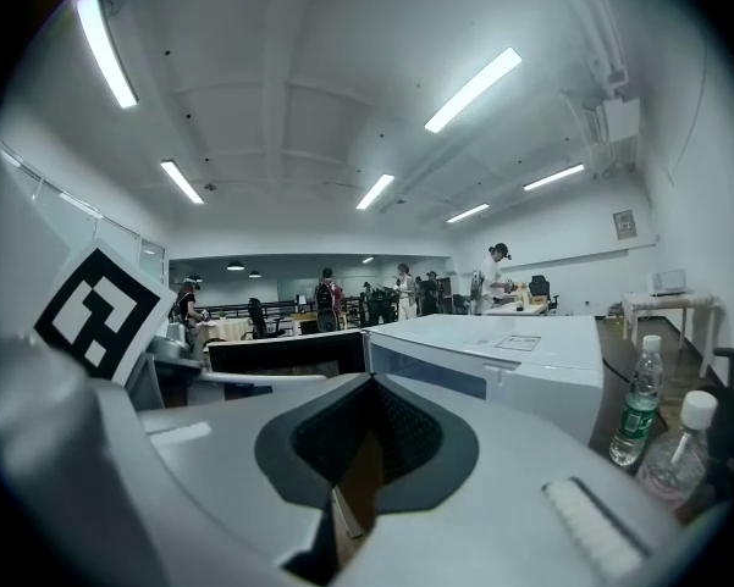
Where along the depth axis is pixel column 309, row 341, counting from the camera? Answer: about 0.40 meters
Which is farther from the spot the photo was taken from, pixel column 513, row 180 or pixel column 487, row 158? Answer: pixel column 513, row 180
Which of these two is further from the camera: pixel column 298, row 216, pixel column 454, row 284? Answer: pixel column 454, row 284
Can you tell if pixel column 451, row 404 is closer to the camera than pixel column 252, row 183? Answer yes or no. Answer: yes
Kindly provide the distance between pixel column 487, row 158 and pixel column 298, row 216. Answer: about 4.55 meters
